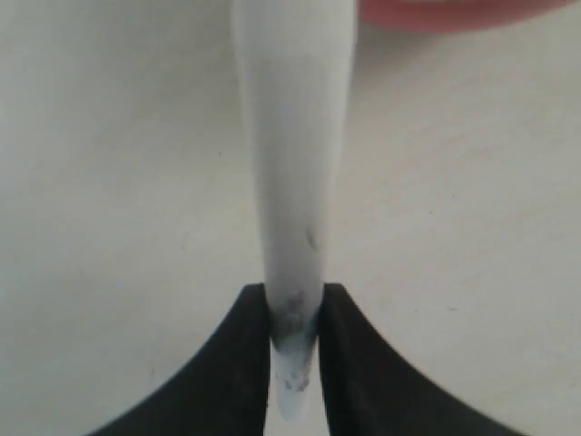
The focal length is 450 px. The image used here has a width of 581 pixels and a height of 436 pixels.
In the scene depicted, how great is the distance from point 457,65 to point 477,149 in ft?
0.12

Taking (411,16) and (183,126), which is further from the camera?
(183,126)

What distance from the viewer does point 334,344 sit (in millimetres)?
90

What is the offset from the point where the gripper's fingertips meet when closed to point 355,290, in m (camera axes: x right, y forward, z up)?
(0.034, 0.119, -0.018)

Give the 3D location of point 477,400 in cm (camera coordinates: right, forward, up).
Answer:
(10.0, 24.0, -10.8)

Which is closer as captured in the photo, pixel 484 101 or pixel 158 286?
pixel 484 101

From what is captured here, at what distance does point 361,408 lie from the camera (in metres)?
0.07

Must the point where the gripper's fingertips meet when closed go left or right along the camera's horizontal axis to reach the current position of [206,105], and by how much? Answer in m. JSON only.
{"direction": "left", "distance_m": 0.043}

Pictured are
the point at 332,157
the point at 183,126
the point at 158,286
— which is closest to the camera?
the point at 332,157

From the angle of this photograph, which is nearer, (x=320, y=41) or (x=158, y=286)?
(x=320, y=41)

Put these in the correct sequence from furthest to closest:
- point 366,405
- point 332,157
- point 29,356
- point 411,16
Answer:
point 29,356
point 332,157
point 411,16
point 366,405

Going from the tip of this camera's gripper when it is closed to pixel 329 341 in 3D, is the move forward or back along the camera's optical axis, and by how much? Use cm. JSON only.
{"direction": "back", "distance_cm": 2.5}

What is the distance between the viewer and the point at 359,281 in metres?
0.24

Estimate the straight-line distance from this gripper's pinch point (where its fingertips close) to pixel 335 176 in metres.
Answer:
0.11

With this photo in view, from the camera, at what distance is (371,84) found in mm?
195

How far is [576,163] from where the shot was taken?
18.2cm

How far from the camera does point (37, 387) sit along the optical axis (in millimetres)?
368

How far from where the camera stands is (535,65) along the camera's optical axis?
0.17m

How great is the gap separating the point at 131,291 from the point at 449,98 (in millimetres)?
225

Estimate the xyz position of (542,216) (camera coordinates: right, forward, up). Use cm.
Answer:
(10.9, 19.4, -0.8)

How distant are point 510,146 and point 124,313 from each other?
0.831 feet

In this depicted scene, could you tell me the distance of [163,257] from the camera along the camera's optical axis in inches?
10.73

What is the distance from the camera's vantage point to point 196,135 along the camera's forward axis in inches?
9.17

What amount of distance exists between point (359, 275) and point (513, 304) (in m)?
0.07

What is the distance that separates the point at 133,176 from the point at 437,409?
22.5 cm

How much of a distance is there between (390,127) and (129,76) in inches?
5.32

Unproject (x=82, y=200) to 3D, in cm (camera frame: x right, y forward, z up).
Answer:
(-12.7, 27.6, -0.2)
